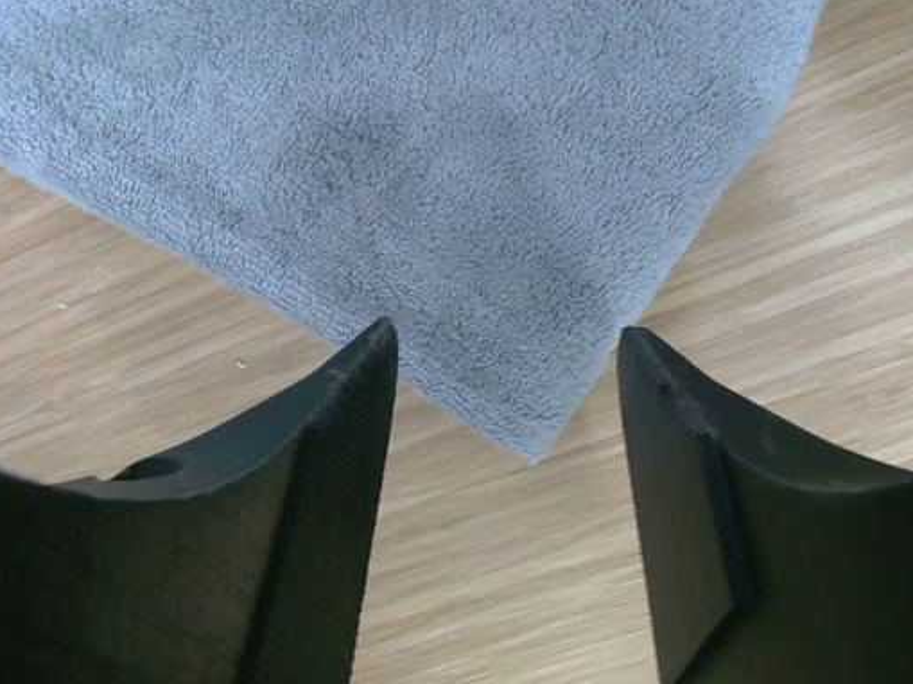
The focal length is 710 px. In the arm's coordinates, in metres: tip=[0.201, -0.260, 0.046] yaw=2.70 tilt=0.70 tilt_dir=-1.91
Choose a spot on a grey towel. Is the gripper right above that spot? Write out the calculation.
Grey towel: pixel (402, 74)
Spot straight below the gripper: (521, 318)
Error right in the picture ≈ -0.027 m
Error up in the picture ≈ 0.057 m
Picture right, in the arm's axes = (cos(yaw), sin(yaw)) = (cos(2.70), sin(2.70)) = (-0.904, 0.427)
Picture up, in the arm's axes = (-sin(yaw), cos(yaw)) = (-0.427, -0.904)
Move = error right · picture right + error up · picture up = -0.027 · (-0.904, 0.427) + 0.057 · (-0.427, -0.904) = (0.000, -0.063) m
Target = tip + move = (0.201, -0.260) + (0.000, -0.063) = (0.201, -0.323) m
Length of the move = √(0.000² + (-0.063)²) = 0.063 m
Lined up (within 0.02 m)? 0.063 ≥ 0.02, so no
